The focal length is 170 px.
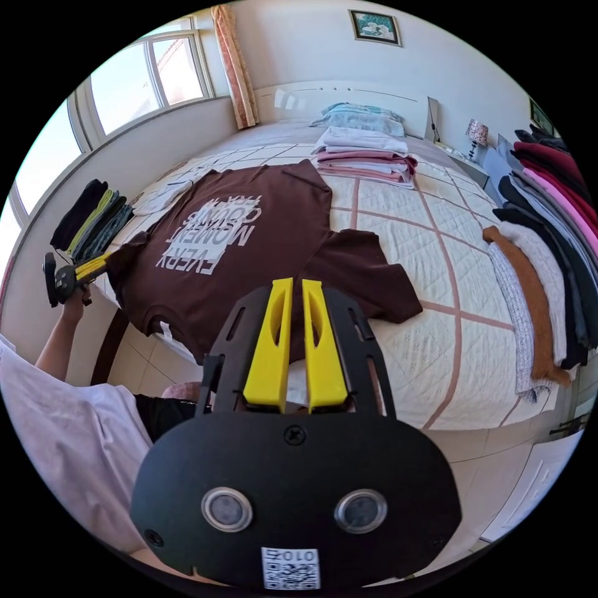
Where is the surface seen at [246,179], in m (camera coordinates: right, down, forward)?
(-0.168, -0.402, 0.455)

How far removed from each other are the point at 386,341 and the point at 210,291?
27.2 centimetres

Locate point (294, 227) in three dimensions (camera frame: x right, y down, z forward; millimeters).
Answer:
(-8, -147, 308)

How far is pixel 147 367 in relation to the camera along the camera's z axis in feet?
2.694

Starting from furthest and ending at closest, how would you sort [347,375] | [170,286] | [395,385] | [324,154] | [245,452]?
[324,154] > [170,286] > [395,385] > [347,375] > [245,452]

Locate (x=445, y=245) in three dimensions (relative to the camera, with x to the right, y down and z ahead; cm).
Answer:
(29.3, -12.0, 26.5)

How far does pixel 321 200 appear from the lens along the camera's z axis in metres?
0.346

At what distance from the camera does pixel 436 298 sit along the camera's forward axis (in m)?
0.215

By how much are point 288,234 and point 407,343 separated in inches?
10.15

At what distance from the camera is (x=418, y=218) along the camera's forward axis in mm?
306

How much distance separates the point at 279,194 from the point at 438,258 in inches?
14.82

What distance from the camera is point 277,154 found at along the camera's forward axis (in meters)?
0.589

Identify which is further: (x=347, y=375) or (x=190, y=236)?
(x=190, y=236)

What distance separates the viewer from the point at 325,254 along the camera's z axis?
10.15 inches

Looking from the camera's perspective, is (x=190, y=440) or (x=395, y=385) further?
(x=395, y=385)

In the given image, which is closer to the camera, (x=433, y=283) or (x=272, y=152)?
(x=433, y=283)

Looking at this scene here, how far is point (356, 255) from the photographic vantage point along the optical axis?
257mm

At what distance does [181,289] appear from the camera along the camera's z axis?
27.5 centimetres

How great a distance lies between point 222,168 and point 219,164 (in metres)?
0.105

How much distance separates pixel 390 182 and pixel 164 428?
0.752 meters

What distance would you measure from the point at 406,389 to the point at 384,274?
15.5 cm

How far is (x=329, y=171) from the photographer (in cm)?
43.1

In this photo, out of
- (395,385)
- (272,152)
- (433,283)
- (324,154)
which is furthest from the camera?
(272,152)
